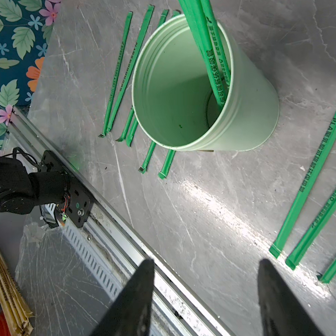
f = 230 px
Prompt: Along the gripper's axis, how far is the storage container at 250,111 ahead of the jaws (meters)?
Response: around 0.136 m

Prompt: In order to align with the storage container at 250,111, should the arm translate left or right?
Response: right

